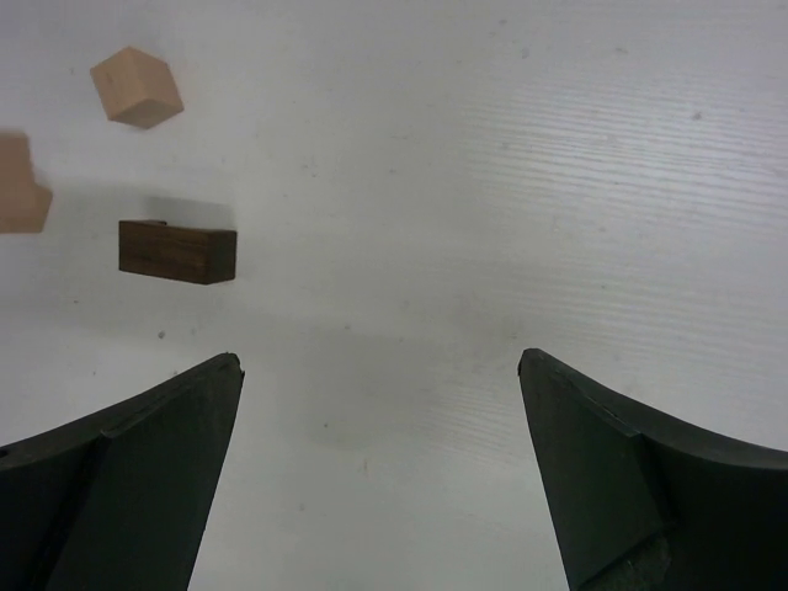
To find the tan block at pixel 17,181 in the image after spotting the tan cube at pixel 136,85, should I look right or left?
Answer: left
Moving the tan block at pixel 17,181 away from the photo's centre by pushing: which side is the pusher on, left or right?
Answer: right
